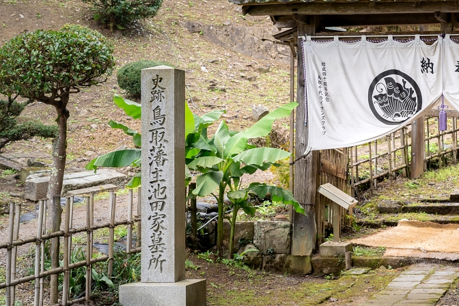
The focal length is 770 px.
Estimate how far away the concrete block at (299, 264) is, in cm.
1005.5
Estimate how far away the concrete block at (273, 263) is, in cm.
1008.6
